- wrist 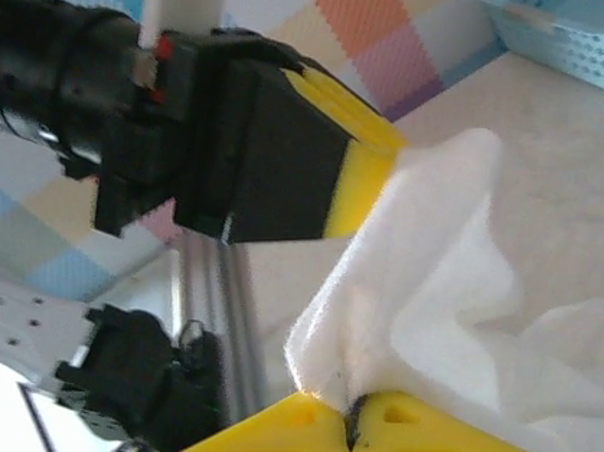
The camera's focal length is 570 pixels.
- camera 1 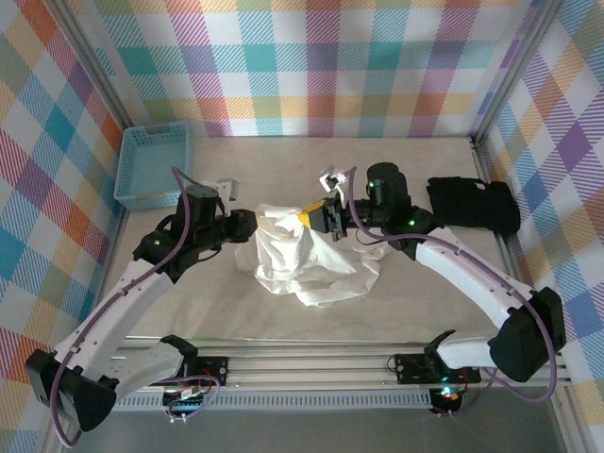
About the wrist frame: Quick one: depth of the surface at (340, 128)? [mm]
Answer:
about 177 millimeters
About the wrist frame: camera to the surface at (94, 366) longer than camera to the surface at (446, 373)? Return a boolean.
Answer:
true
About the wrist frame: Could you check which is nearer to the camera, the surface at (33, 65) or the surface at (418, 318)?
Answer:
the surface at (418, 318)
